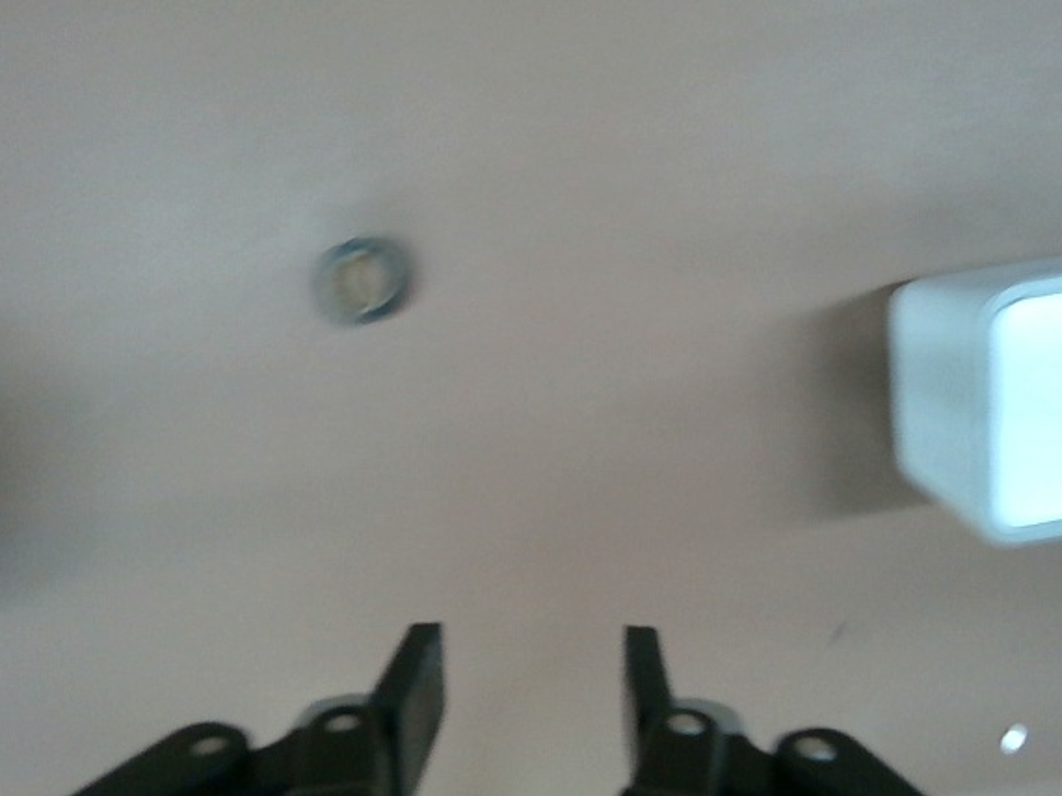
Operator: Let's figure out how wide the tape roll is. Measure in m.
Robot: I'd estimate 0.065 meters.
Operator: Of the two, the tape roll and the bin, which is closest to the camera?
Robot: The bin is closer to the camera.
